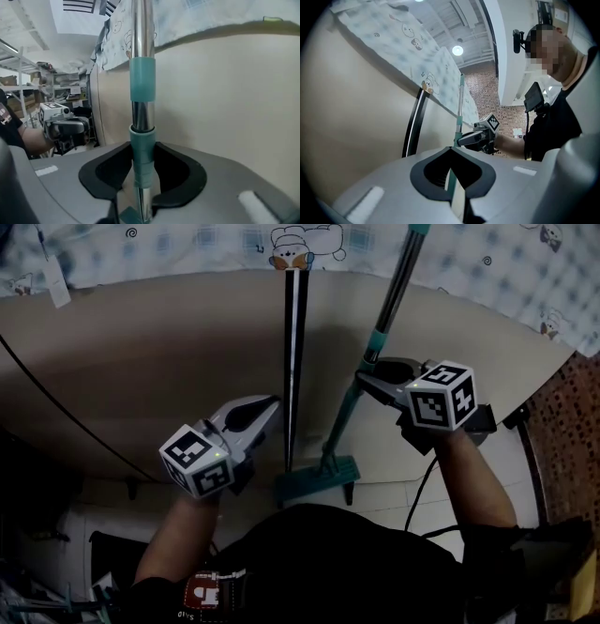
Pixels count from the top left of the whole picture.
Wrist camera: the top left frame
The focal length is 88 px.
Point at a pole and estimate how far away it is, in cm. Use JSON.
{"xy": [142, 81], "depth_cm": 9.1}
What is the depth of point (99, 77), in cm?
82.6
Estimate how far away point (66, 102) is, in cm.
233.0
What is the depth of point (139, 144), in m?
0.094
